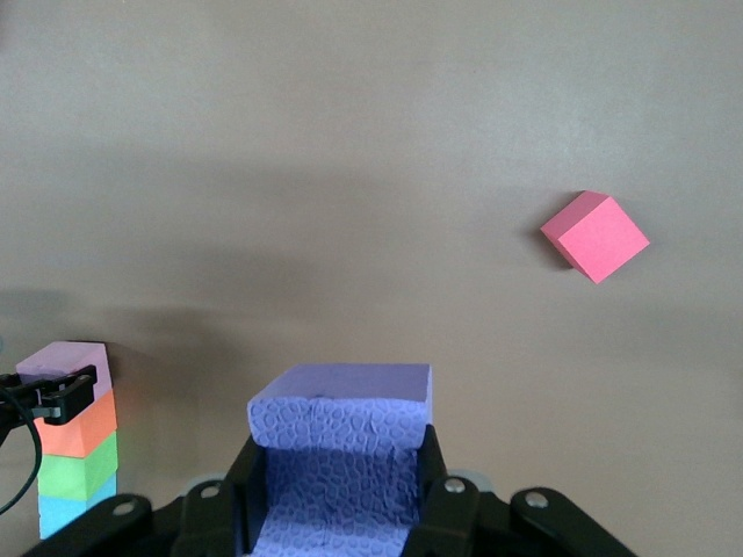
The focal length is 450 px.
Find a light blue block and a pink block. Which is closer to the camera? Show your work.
Light blue block: pixel (58, 511), depth ≈ 51.4 cm
Pink block: pixel (594, 234), depth ≈ 40.7 cm
Depths: 40.7 < 51.4
Answer: pink block
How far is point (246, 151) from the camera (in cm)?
46.7
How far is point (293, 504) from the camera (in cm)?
13.9
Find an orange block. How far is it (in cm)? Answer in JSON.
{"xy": [76, 438], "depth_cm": 48.8}
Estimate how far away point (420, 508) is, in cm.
12.9
